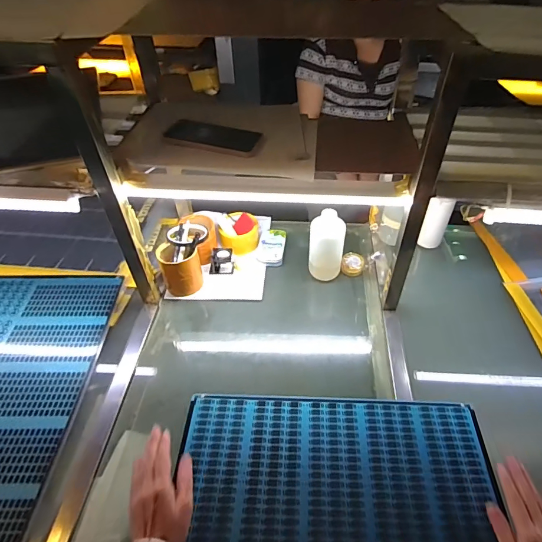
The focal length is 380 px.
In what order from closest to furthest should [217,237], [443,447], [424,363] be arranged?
1. [443,447]
2. [217,237]
3. [424,363]

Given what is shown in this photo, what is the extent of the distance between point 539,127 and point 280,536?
2.925 ft

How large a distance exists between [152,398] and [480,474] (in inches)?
21.86

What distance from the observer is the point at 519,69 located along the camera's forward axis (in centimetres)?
43.8

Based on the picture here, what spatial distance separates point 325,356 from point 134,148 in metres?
0.507

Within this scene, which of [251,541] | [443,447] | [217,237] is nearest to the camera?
[251,541]

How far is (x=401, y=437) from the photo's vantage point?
0.615 m

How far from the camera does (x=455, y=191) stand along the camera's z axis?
1.986 ft

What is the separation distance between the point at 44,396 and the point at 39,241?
437mm

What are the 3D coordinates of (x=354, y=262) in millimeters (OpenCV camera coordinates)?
(196, -20, 866)

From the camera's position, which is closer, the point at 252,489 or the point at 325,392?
the point at 252,489

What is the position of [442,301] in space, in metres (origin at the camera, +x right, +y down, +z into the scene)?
(0.469, 0.083, 1.000)

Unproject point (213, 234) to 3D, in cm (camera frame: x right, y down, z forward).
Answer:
(-13.4, -8.9, 91.2)

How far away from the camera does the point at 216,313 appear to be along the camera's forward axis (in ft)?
2.689

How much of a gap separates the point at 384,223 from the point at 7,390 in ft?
2.749

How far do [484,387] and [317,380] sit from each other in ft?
1.101

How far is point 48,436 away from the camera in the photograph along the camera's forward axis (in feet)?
2.133

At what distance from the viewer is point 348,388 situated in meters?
0.694

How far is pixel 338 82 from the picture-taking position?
1.358m

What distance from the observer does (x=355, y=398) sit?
0.666 m

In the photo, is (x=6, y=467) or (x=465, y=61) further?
(x=6, y=467)

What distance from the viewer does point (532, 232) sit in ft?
3.073

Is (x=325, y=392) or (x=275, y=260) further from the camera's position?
(x=275, y=260)
